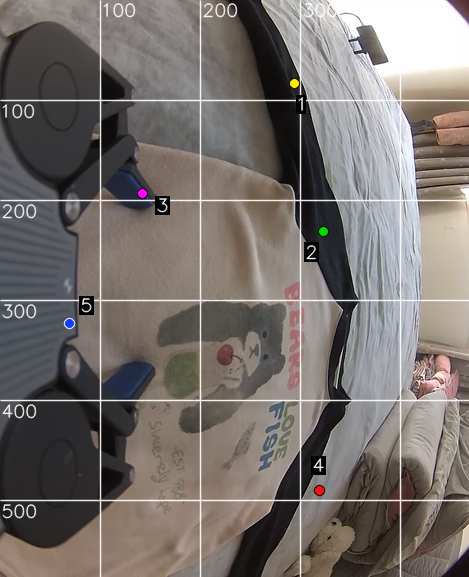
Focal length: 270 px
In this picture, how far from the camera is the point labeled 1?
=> About 252mm.
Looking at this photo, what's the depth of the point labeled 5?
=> About 60mm.
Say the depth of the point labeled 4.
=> About 371mm.
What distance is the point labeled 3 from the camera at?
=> About 120mm.
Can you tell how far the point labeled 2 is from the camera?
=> About 287mm.
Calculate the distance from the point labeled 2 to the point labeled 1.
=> About 191mm.
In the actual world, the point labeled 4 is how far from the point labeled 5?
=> About 546mm.
